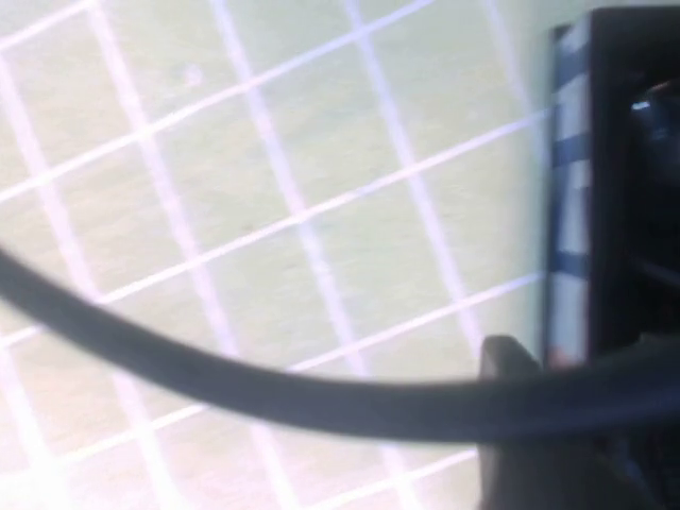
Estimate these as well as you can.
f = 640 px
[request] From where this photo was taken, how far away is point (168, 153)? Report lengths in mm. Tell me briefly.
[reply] 229 mm from the camera.
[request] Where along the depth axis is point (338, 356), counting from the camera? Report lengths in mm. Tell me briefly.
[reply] Close to 221 mm.
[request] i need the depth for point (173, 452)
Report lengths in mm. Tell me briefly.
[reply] About 238 mm from the camera.
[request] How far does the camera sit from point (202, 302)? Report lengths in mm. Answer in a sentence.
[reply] The depth is 230 mm.
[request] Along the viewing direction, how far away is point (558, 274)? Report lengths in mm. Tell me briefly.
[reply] 204 mm.
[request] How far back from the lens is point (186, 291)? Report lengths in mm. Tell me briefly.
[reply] Approximately 231 mm.
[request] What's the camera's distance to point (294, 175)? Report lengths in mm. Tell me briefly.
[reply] Approximately 221 mm.
